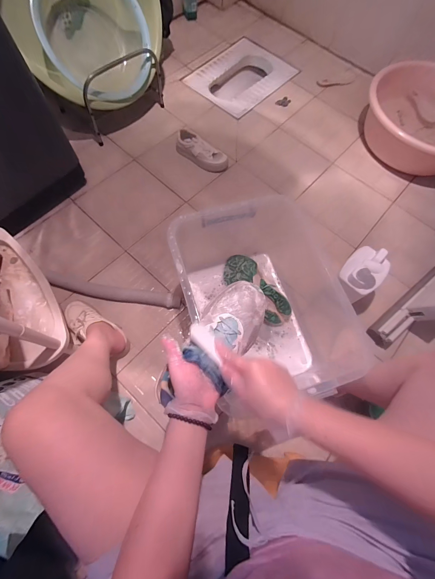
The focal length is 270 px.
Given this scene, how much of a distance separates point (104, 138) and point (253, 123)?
65.8 cm

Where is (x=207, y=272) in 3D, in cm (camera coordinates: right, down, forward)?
(-3.1, -5.4, 86.0)

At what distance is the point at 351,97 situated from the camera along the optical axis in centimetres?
129.8

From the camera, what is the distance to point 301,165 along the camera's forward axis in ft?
3.67

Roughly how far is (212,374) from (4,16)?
1.14 meters

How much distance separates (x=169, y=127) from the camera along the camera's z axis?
1168mm

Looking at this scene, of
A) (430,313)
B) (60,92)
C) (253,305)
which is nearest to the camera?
(253,305)

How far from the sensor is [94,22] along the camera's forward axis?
998 millimetres

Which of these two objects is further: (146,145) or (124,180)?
(146,145)

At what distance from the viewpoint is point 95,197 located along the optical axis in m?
0.93

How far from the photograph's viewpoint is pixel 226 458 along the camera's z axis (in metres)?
0.51

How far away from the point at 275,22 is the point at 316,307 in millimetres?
1593

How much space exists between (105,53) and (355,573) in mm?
1586

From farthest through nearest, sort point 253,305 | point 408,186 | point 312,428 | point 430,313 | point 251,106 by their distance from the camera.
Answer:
1. point 251,106
2. point 408,186
3. point 430,313
4. point 253,305
5. point 312,428

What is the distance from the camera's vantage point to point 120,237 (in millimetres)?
926

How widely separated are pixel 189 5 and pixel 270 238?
1.43 meters

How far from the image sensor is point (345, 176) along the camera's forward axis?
3.717 feet

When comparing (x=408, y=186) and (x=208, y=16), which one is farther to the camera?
(x=208, y=16)

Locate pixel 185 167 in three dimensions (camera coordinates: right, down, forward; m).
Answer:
(-0.129, -0.498, 1.082)

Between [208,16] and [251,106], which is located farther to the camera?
[208,16]

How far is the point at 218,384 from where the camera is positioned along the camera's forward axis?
1.322ft

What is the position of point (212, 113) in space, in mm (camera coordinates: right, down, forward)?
(-23, -820, 1239)

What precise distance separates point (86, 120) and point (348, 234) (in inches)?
43.22
